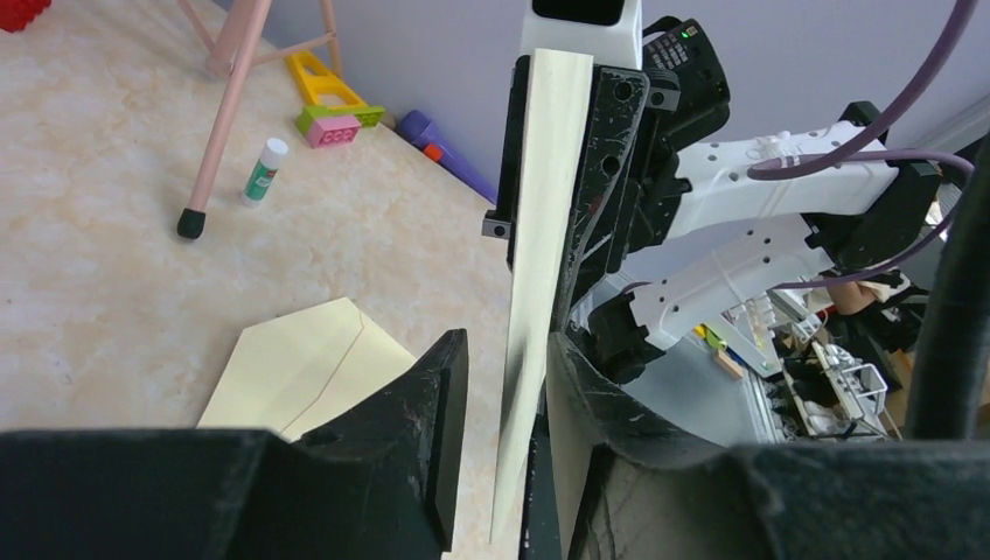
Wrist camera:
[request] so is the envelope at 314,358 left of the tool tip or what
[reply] Yes
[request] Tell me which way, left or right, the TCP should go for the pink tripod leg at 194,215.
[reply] Left, that's it.
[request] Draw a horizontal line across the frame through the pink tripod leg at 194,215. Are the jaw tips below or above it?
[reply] In the frame, the jaw tips are below the pink tripod leg at 194,215.
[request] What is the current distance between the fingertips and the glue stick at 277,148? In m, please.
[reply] The gap is 0.405 metres.
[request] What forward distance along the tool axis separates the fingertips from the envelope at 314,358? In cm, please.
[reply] Still 16.2 centimetres.
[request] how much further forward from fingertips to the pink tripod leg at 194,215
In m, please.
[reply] Approx. 0.245 metres.
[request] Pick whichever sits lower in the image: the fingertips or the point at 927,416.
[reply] The point at 927,416 is lower in the image.
